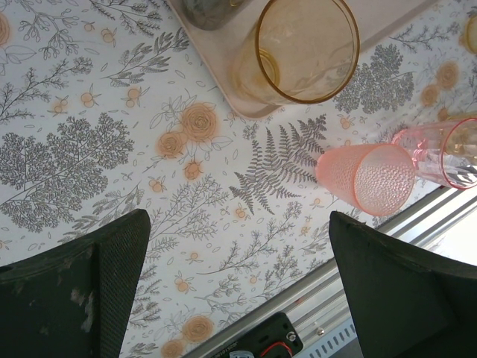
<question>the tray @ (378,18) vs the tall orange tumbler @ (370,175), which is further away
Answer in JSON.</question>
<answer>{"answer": "tray"}</answer>
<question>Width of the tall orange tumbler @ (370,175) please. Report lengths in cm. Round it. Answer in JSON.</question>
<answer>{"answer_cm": 7}</answer>
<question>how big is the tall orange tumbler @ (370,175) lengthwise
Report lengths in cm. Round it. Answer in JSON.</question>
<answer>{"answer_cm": 11}</answer>
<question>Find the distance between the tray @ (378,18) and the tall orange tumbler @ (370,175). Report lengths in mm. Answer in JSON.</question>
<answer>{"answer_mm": 219}</answer>
